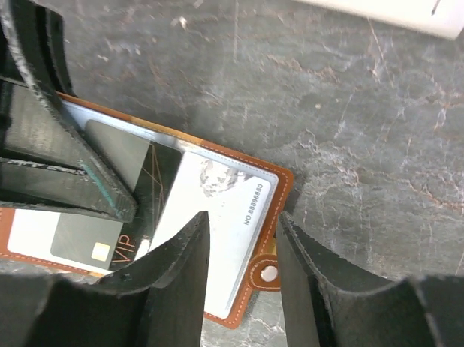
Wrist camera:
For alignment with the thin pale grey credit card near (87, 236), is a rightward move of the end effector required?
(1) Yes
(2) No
2
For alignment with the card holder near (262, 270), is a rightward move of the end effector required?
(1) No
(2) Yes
2
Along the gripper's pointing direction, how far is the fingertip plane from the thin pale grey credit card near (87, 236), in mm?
13 mm
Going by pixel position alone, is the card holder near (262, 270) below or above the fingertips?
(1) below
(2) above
1
